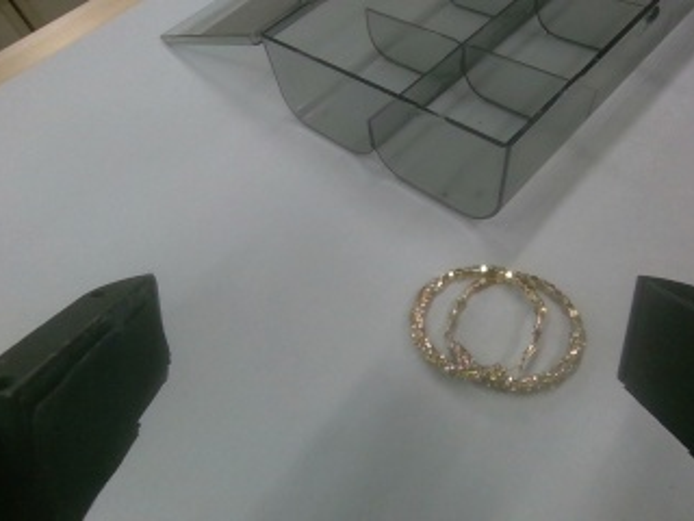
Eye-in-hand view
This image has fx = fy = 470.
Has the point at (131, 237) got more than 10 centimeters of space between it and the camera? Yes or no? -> Yes.
